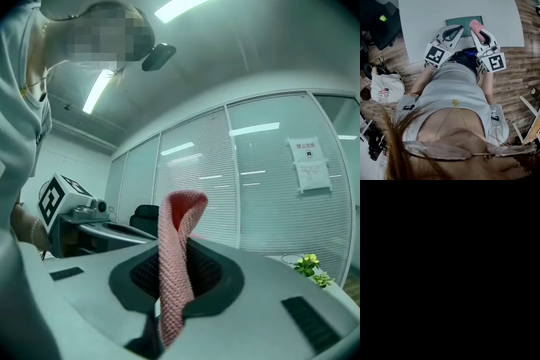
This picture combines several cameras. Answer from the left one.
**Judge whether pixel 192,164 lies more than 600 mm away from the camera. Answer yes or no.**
Yes.

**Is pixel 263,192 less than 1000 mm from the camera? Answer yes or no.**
Yes.

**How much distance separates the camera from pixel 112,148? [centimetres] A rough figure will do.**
266 cm, roughly.

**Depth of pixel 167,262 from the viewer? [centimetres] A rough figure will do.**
Somewhere near 6 cm.

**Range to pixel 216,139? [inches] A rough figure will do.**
About 42 in from the camera.

